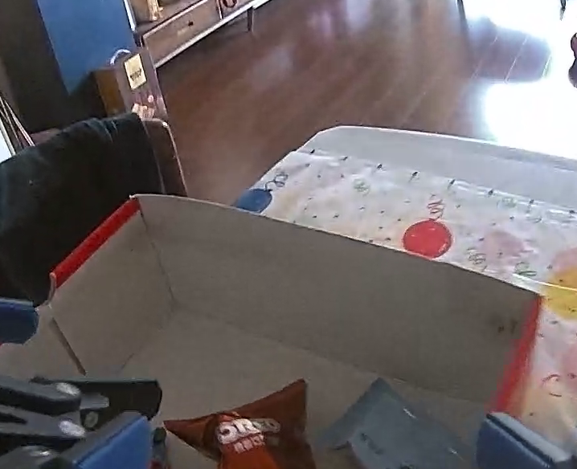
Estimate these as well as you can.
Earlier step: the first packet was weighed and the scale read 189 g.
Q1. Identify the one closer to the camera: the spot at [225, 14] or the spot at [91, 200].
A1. The spot at [91, 200] is the nearer one.

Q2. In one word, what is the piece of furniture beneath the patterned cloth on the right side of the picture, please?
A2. Table

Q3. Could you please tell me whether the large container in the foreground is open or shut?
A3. It is open.

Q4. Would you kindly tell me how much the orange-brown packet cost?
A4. I'm sorry, but the price of the packet can't be told from this photo.

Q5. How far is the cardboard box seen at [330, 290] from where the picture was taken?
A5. I'd estimate 36.3 cm.

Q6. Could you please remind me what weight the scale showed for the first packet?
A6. The scale showed 189 g for the first packet.

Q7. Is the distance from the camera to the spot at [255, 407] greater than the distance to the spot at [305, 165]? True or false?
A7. false

